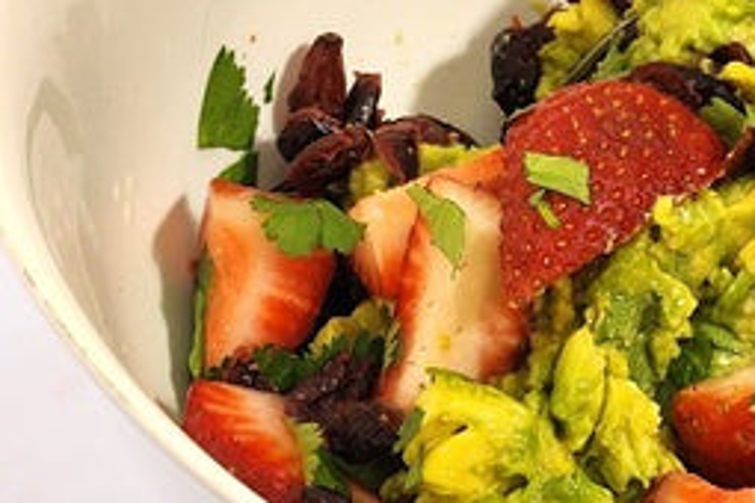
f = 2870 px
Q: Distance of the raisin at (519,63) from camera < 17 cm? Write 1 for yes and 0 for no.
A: 0
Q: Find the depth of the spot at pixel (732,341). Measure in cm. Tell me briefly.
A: The spot at pixel (732,341) sits 33.2 cm from the camera.
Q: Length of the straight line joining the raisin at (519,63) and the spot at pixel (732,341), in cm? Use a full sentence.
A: The distance separating the raisin at (519,63) and the spot at pixel (732,341) is roughly 5.8 cm.
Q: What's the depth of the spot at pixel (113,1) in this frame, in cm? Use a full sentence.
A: The distance from the camera to the spot at pixel (113,1) comes out to 33.4 cm.
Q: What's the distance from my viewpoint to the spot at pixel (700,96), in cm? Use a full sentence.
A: The camera sees the spot at pixel (700,96) at a depth of 34.0 cm.
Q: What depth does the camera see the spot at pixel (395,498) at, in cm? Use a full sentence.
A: Seen from the camera, the spot at pixel (395,498) lies at a depth of 32.5 cm.
